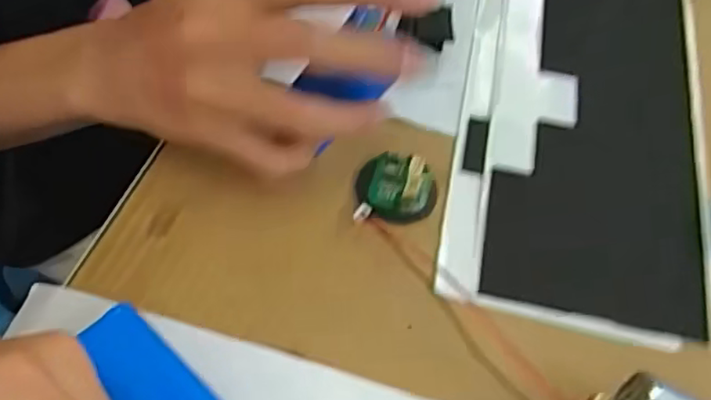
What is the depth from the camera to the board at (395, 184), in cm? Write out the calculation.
Edge pixels: (353, 188), (437, 188)
Physical size across the line of sight ≈ 4.0 cm
Size in pixels = 437 − 353 = 84 px
Focal length ≈ 620 px
Distance from the camera = focal length × physical size ÷ size in pixels = 620 × 4.0 ÷ 84 = 29.5 cm
